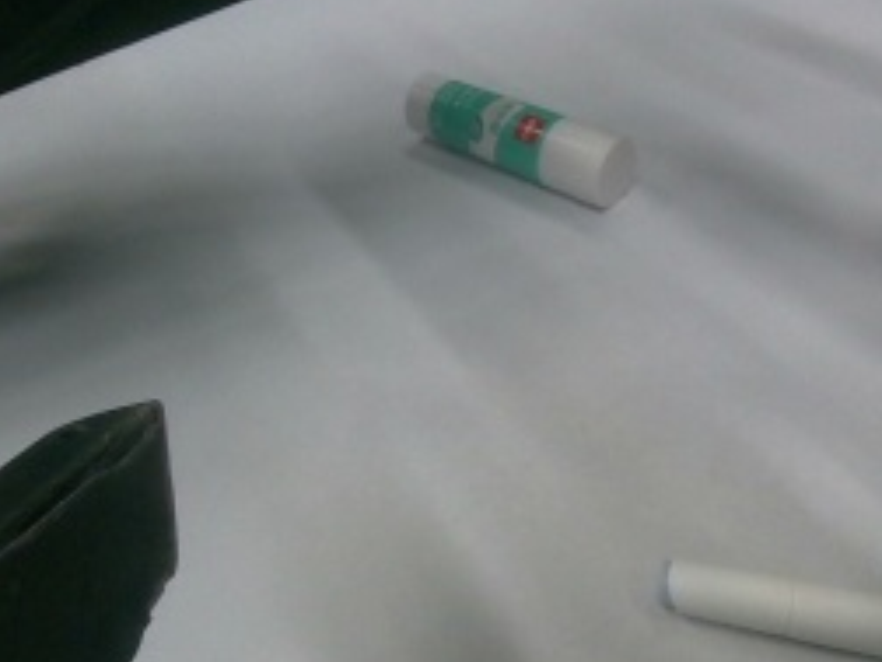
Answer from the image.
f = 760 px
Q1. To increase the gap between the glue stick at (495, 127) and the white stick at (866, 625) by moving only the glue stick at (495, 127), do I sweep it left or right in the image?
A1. left

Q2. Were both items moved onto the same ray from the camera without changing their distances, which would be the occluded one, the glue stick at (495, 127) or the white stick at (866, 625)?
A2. the glue stick

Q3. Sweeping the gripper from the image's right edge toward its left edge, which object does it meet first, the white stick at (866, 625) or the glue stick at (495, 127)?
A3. the white stick

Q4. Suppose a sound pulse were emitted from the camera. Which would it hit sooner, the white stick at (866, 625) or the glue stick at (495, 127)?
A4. the white stick

